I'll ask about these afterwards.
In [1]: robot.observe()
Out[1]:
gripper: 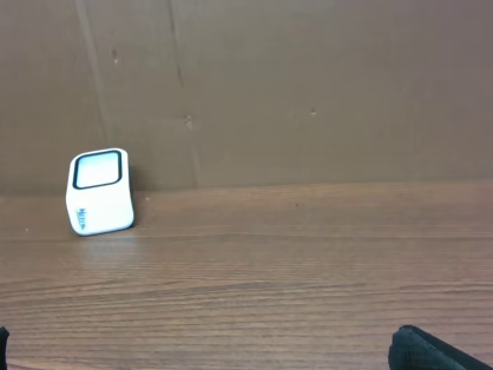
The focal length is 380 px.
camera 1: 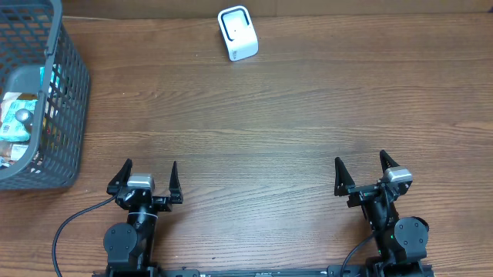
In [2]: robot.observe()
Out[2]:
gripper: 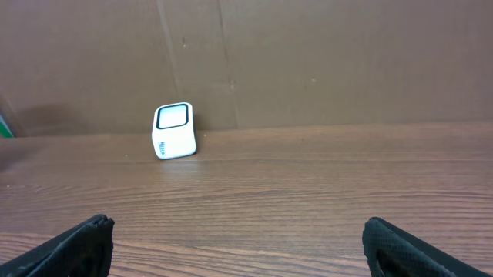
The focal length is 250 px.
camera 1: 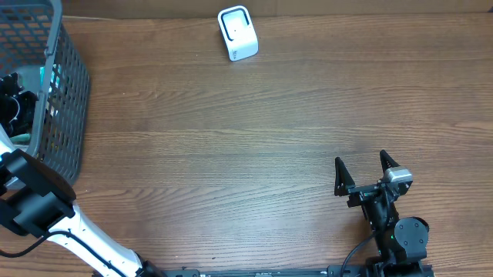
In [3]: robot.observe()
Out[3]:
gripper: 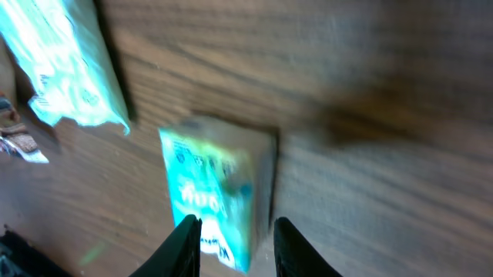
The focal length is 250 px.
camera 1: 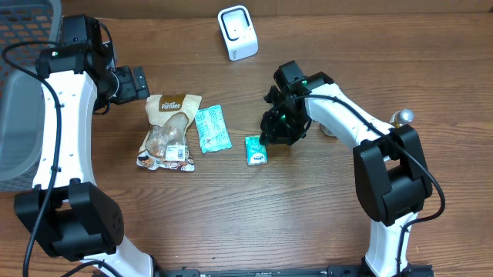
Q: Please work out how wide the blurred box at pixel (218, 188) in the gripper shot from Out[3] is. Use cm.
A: 5.4
